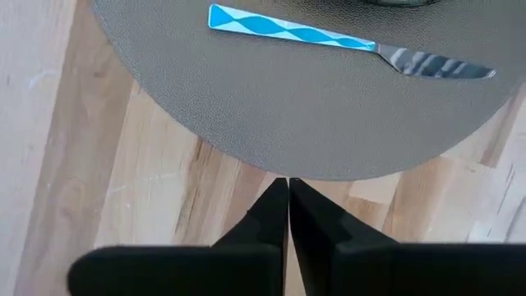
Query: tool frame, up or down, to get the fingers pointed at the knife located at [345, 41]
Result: The gripper should go up.
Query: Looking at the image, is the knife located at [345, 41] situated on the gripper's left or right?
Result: Right, judging by the image.
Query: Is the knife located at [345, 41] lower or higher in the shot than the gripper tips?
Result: The knife located at [345, 41] is higher in the shot.
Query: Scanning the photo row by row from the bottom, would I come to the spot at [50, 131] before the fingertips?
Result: No.
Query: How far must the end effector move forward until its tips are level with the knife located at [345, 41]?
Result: Approximately 11.4 centimeters.
